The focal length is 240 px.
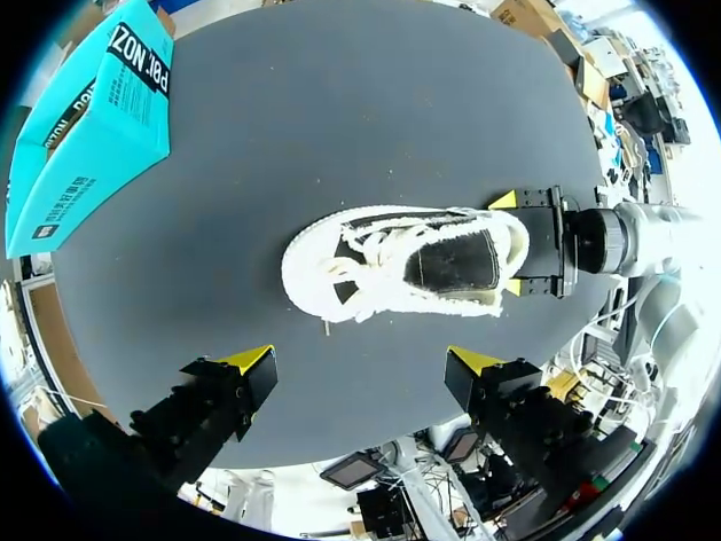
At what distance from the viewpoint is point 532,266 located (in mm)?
293

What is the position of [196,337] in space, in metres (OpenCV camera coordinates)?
(-0.193, 0.080, 0.231)

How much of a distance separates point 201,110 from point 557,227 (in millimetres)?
441

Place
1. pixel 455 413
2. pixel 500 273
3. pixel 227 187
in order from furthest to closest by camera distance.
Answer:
pixel 455 413 → pixel 227 187 → pixel 500 273

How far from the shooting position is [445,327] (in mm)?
280

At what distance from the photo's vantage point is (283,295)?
0.791ft

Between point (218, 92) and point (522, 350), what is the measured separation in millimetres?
565

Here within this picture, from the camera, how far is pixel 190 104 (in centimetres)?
18.4

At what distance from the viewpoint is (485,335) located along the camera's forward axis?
295mm

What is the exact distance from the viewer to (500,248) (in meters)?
0.17

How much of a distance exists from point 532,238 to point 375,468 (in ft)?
3.59

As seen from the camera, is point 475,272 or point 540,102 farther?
point 540,102

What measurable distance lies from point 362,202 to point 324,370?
192 mm

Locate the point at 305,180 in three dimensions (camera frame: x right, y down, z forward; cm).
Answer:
(-5.5, -9.0, 22.6)

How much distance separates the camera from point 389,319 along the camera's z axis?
26.5cm

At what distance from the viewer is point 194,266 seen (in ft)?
0.72

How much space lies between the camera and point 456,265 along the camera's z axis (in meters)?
0.17

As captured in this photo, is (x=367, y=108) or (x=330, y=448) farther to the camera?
(x=330, y=448)

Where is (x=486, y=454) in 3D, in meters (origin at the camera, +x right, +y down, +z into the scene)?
(0.960, 1.425, 1.265)

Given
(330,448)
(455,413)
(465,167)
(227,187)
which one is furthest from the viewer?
(455,413)

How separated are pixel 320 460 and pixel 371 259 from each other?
0.33m

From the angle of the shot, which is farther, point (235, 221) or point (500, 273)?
point (235, 221)

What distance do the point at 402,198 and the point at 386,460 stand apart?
3.925ft
